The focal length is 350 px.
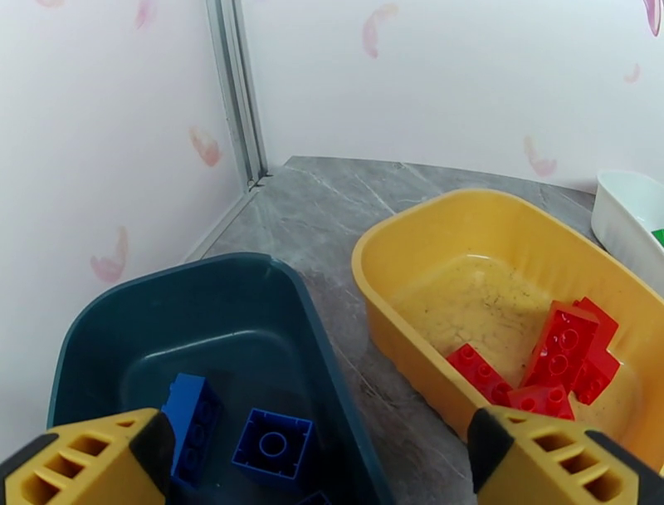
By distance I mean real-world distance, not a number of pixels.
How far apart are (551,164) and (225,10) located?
0.474 meters

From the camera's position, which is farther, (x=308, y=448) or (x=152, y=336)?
(x=152, y=336)

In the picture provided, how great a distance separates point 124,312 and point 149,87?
25.0 centimetres

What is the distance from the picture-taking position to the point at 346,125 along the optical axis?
441 millimetres

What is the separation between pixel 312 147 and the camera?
0.479 metres

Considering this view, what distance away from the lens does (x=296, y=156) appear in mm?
491

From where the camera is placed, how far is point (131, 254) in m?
0.328

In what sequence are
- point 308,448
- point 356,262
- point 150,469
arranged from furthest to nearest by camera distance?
point 356,262 > point 308,448 > point 150,469

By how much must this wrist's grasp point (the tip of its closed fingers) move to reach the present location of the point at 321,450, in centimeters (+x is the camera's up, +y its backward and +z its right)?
(-5.7, -8.2, -0.3)

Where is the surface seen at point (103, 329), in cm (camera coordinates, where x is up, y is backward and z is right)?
(-4.7, -20.2, -15.2)

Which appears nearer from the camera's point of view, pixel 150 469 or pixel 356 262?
pixel 150 469

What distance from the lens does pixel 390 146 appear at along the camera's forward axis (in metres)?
0.440

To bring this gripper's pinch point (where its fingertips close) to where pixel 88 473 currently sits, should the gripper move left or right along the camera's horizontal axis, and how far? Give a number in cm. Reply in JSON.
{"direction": "left", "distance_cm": 5.3}

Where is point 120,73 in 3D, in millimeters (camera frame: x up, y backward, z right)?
(188, -265, -203)

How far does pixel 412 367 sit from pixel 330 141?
0.357 metres

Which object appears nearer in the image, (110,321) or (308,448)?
(308,448)

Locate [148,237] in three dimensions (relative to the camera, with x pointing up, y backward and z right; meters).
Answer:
(0.026, -0.351, -0.192)

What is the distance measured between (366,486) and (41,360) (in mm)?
283

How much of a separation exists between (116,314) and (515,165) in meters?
0.464

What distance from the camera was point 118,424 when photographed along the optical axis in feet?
0.242

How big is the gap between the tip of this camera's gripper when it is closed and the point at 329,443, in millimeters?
101

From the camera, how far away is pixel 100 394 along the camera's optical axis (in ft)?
0.597

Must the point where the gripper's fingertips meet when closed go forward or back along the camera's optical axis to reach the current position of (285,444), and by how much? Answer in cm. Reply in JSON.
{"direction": "forward", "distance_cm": 5.4}

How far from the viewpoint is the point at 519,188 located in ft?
1.242

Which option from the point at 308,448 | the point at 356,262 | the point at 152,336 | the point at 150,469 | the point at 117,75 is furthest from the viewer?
the point at 117,75

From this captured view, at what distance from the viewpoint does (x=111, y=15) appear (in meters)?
0.224

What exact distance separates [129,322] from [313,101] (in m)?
0.358
